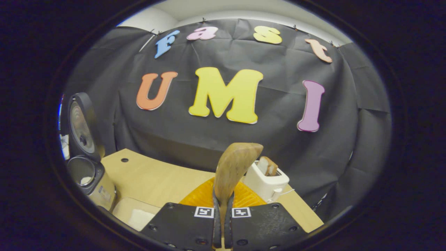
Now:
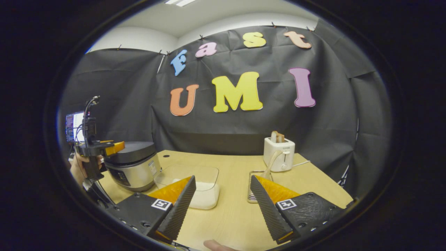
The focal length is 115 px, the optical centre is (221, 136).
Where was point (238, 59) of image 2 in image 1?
[240, 51]
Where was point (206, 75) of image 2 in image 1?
[190, 62]
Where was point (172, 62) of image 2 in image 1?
[158, 42]
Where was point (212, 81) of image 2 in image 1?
[196, 72]
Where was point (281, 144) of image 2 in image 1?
[273, 180]
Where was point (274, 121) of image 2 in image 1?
[266, 142]
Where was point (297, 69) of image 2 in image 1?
[312, 83]
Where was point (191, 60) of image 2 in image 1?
[180, 42]
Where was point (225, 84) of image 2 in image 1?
[213, 79]
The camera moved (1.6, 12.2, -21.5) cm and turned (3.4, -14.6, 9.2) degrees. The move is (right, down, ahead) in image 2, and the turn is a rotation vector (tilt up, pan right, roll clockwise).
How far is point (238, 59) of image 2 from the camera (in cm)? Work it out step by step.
Match in image 1: (240, 51)
Lens distortion: too large to triangulate
Depth by eye ≈ 72.2 cm
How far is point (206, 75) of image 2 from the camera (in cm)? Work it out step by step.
Match in image 1: (190, 62)
Lens distortion: too large to triangulate
Depth by eye ≈ 85.8 cm
